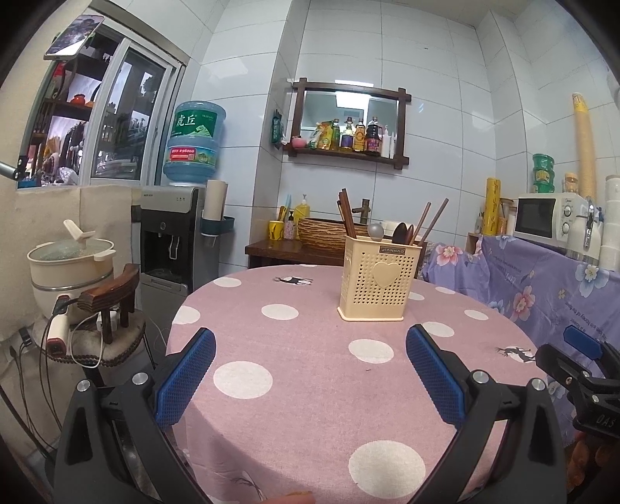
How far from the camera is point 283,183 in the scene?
143.9 centimetres

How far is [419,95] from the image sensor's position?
1185mm

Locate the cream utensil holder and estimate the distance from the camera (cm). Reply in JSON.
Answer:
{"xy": [378, 277], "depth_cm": 41.8}

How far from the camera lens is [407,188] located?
133.9cm

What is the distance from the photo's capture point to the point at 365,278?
0.42m

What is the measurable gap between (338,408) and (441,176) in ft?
4.94

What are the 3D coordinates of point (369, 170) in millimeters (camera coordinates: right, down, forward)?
(360, -552, 1350)

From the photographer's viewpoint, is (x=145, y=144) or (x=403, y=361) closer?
(x=403, y=361)

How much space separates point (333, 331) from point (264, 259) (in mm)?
756

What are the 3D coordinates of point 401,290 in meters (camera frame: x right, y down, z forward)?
(0.174, 0.057, 0.434)

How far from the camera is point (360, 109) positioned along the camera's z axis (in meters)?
1.28

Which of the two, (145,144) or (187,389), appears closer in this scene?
(187,389)

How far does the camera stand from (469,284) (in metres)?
0.88

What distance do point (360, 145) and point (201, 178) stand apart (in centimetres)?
89.0

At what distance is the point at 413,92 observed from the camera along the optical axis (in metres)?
1.19

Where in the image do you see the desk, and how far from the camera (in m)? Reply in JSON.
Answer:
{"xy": [310, 407], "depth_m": 0.215}

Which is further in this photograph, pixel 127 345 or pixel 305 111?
pixel 305 111

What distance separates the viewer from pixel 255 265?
3.756ft

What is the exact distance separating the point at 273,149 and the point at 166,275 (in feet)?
2.83
